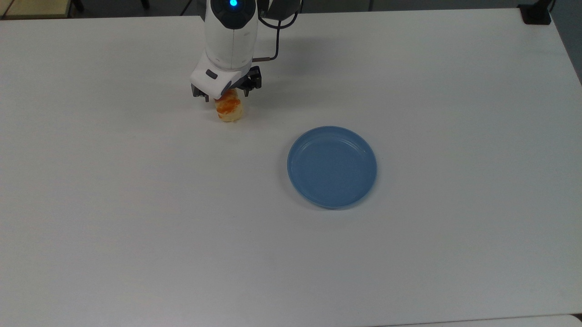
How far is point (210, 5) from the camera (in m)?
0.62
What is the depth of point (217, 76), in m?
0.74
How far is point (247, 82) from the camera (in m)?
0.91
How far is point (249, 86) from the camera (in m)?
0.91
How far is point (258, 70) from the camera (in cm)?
86.6
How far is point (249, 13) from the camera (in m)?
0.62
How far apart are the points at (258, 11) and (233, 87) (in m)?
0.22
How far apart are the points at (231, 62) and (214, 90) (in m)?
0.06
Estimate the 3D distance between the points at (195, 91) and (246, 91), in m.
0.12
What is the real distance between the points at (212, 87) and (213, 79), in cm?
1.5
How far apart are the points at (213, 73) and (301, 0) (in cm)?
20.3
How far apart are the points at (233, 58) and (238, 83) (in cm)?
12.1
